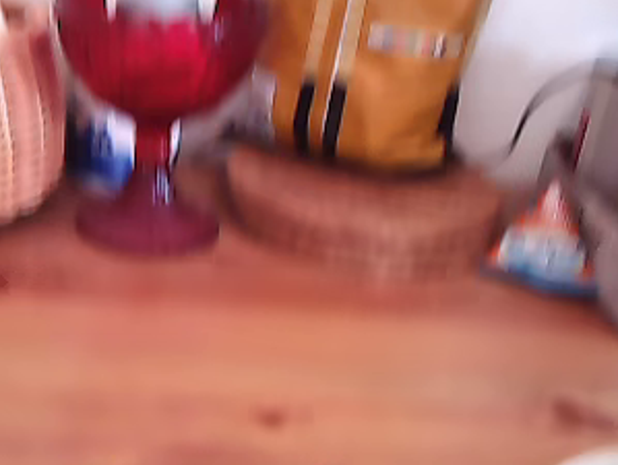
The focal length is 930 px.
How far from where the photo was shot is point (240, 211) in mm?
605

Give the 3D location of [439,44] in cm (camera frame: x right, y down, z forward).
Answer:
(7.5, -11.1, 57.6)

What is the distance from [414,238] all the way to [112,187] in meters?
0.20

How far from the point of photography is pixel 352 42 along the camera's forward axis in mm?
582

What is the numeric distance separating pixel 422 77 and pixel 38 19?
0.23 m

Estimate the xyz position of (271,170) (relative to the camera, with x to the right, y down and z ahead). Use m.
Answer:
(-0.024, -0.040, 0.614)

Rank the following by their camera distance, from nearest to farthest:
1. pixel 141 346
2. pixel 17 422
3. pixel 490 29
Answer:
pixel 17 422
pixel 141 346
pixel 490 29

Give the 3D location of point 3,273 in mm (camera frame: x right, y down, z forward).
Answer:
(-171, 23, 508)

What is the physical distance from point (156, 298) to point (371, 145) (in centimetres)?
18.1

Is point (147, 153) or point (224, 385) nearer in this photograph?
point (224, 385)

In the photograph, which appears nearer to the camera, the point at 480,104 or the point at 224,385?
the point at 224,385

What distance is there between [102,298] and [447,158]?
0.26 meters

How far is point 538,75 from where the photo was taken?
710 mm

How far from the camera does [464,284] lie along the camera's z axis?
1.879 feet

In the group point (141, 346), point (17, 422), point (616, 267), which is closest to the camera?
point (17, 422)

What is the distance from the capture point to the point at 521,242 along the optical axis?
58.4 cm

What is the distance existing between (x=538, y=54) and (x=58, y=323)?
0.41 meters

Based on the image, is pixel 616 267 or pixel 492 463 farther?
pixel 616 267

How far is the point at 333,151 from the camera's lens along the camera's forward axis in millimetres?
622

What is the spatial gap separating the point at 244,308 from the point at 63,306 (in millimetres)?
99

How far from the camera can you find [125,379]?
0.43 metres

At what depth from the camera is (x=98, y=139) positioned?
61.2 centimetres

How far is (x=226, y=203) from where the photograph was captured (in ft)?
2.07
